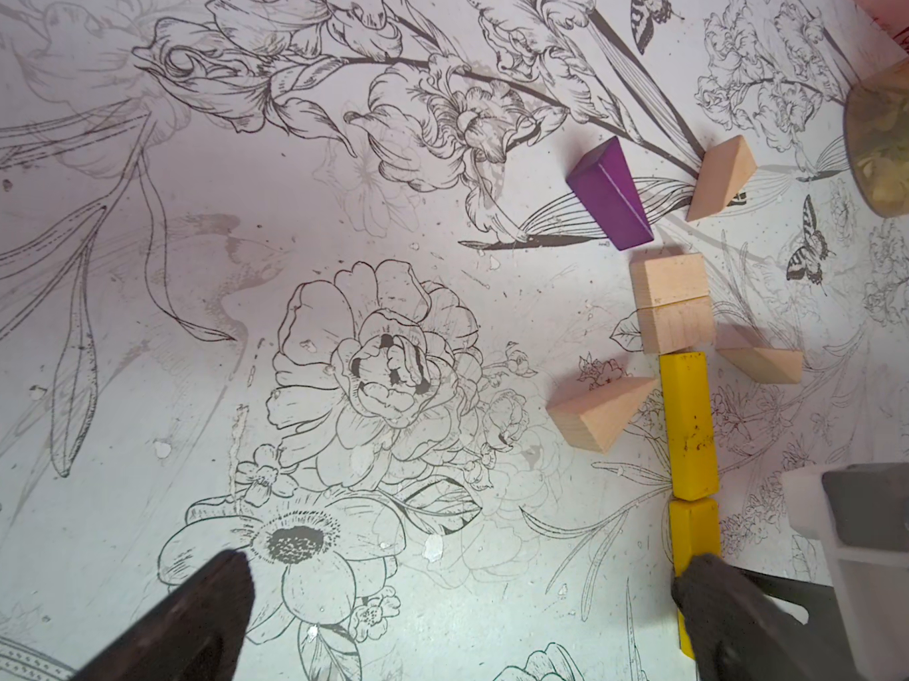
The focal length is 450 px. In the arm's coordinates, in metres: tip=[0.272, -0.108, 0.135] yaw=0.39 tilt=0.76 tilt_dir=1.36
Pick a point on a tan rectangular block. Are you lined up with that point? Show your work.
Tan rectangular block: at (670, 279)
Where the gripper would land, going straight down: (340, 477)
Offset right in the image ≈ 0.210 m
Offset up in the image ≈ 0.107 m
Image right, in the arm's axes = (cos(yaw), sin(yaw)) = (cos(0.39), sin(0.39)) = (0.925, 0.380)
Image up, in the arm's axes = (-sin(yaw), cos(yaw)) = (-0.380, 0.925)
Move = offset right × image right + offset up × image up = 0.210 × (0.925, 0.380) + 0.107 × (-0.380, 0.925) = (0.154, 0.179) m
Target = tip + move = (0.272, -0.108) + (0.154, 0.179) = (0.426, 0.071) m
Distance to move = √(0.154² + 0.179²) = 0.236 m
Lined up (within 0.02 m)? 0.236 ≥ 0.02, so no
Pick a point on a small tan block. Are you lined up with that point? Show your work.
Small tan block: at (727, 168)
Where the gripper would land, going straight down: (340, 477)
Offset right in the image ≈ 0.264 m
Offset up in the image ≈ 0.187 m
Image right, in the arm's axes = (cos(yaw), sin(yaw)) = (cos(0.39), sin(0.39)) = (0.925, 0.380)
Image up, in the arm's axes = (-sin(yaw), cos(yaw)) = (-0.380, 0.925)
Move = offset right × image right + offset up × image up = 0.264 × (0.925, 0.380) + 0.187 × (-0.380, 0.925) = (0.173, 0.273) m
Target = tip + move = (0.272, -0.108) + (0.173, 0.273) = (0.445, 0.165) m
Distance to move = √(0.173² + 0.273²) = 0.323 m
Lined up (within 0.02 m)? 0.323 ≥ 0.02, so no
